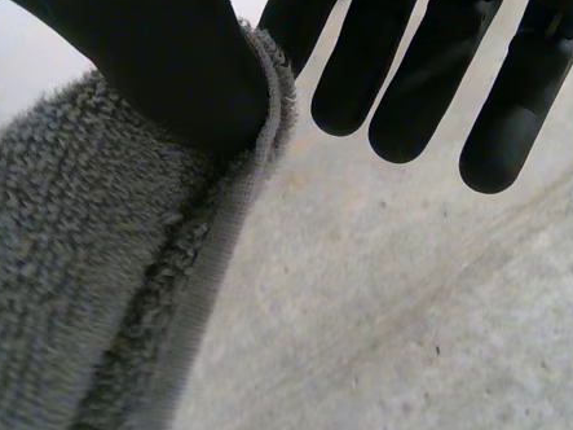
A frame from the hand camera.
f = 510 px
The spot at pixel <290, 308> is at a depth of 72.8 cm.
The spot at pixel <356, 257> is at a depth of 72.7 cm.
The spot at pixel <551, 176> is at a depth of 67.7 cm.
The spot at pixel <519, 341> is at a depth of 61.0 cm.
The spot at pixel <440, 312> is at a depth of 65.6 cm.
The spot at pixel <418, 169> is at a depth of 75.0 cm.
